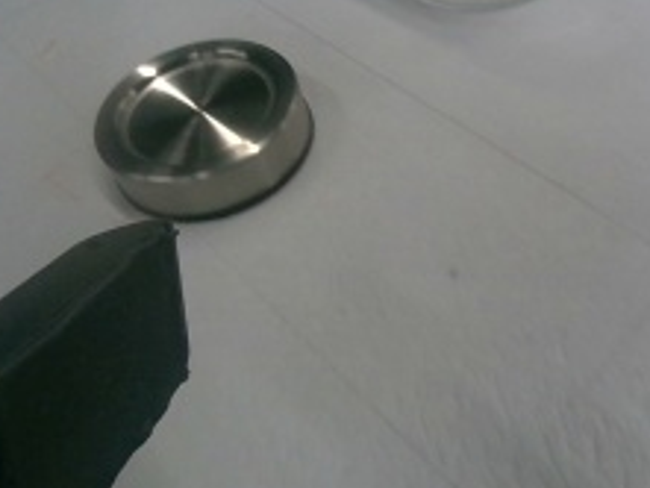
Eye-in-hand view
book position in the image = no book visible
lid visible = yes
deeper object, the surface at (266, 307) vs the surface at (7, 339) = the surface at (266, 307)
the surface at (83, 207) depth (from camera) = 240 millimetres
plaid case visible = no
